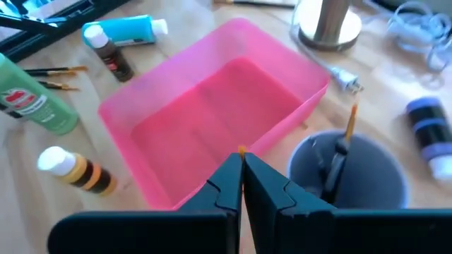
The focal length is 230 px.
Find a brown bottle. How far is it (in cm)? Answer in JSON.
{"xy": [107, 50], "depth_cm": 36.4}
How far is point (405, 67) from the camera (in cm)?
34.1
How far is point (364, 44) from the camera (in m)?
0.376
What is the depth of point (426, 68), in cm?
33.5
